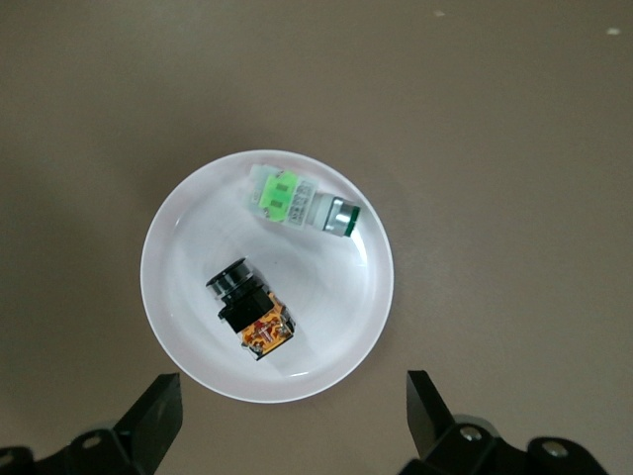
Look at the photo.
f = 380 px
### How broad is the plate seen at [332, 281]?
Looks like 18.5 cm.

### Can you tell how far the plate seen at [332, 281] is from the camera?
I'd estimate 29.3 cm.

